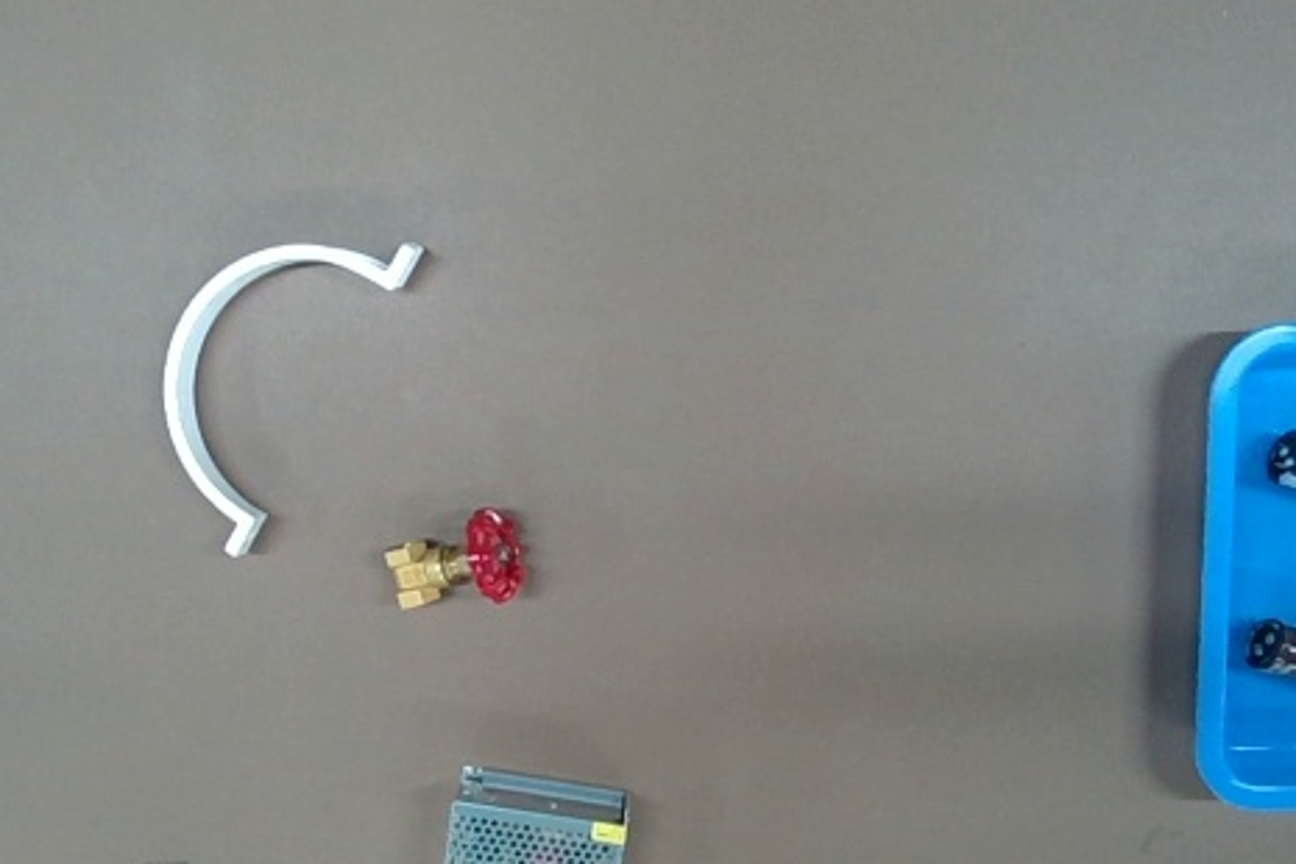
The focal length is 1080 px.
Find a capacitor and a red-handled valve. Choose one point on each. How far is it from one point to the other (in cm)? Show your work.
Capacitor: pixel (1280, 648), depth ≈ 57.9 cm
Red-handled valve: pixel (494, 558), depth ≈ 57.7 cm
Gap across the image ≈ 42.7 cm
Depth gap = 57.9 - 57.7 = 0.2 cm
Total distance = √(gap across the image² + depth gap²) = √(42.7² + 0.2²) = 42.7 cm
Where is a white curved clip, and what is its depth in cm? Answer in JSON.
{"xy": [246, 517], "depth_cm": 59.8}
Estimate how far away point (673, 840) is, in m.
0.638
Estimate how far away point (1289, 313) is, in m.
0.580
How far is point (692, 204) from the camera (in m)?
0.586
